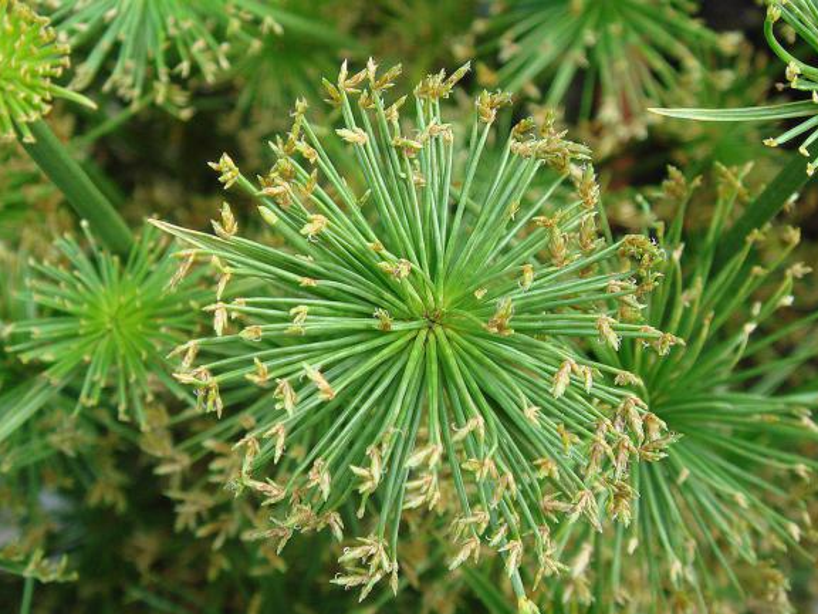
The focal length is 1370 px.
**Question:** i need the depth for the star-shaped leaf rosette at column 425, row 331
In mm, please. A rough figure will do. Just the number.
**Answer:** 343

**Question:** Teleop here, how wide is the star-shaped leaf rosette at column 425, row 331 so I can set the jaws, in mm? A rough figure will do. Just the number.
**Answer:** 140

